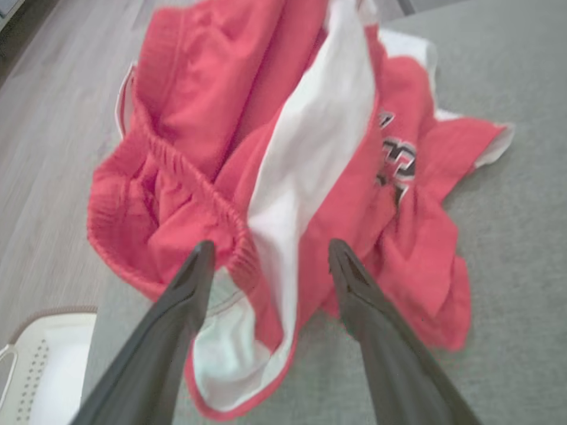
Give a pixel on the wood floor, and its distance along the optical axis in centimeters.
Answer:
(11, 177), 107.6 centimeters

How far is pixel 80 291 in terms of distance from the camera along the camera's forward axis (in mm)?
733

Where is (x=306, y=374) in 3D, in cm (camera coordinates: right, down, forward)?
(1.3, 8.6, 14.9)

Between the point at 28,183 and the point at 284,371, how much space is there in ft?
4.374

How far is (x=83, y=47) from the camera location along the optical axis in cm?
149.1

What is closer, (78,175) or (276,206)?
(276,206)

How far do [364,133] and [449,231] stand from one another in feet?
0.218

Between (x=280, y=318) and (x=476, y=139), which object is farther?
(x=476, y=139)

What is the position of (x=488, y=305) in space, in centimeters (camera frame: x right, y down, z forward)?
(10.0, 4.5, 14.0)

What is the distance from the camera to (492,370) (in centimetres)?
12.7

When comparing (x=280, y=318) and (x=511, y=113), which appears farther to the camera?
(x=511, y=113)

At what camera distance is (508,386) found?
0.404 feet

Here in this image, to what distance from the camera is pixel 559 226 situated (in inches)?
5.82

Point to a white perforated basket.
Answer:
[34,365]

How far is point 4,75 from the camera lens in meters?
1.638

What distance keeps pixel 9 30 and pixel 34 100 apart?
1.831ft

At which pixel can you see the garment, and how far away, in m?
[306, 177], 0.131 m

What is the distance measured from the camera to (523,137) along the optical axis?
0.178 m

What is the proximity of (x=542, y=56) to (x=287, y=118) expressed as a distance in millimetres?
215

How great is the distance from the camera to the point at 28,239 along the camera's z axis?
87.8cm
